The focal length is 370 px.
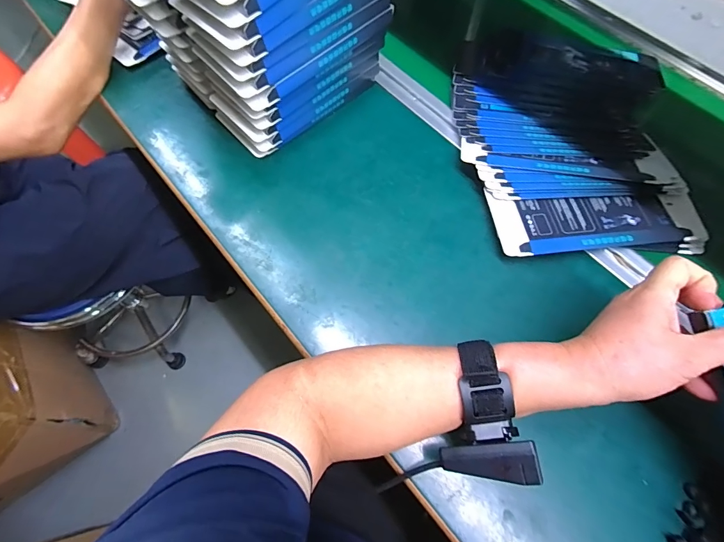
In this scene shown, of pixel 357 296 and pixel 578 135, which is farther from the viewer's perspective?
pixel 578 135

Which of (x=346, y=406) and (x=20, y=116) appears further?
(x=20, y=116)

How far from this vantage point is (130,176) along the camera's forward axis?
608 millimetres

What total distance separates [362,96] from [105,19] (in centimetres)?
34.0

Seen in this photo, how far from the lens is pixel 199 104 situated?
0.487 meters

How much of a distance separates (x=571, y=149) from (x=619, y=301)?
224 mm

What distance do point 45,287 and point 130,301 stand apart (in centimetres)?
35.1

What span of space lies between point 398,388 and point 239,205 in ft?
0.902

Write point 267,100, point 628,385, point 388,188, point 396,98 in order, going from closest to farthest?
point 628,385 < point 267,100 < point 388,188 < point 396,98

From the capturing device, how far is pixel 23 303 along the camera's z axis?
2.124ft

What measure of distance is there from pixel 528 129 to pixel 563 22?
27.3 cm

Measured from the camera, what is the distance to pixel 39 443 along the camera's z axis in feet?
2.482

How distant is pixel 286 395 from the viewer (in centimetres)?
26.5

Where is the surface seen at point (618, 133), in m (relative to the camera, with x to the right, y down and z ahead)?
(0.299, -0.160, 0.434)

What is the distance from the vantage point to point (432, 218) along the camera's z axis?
414mm

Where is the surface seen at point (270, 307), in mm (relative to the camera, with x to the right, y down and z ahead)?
(-92, 37, 378)

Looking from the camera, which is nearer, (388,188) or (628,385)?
(628,385)

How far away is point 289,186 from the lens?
43.3 centimetres

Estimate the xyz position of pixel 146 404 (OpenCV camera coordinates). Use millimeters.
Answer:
(-590, 366, 1023)

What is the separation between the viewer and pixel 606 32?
1.811 ft

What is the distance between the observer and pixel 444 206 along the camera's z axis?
0.419 metres

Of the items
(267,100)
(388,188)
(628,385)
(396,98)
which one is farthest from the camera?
(396,98)

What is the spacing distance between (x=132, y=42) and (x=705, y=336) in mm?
706
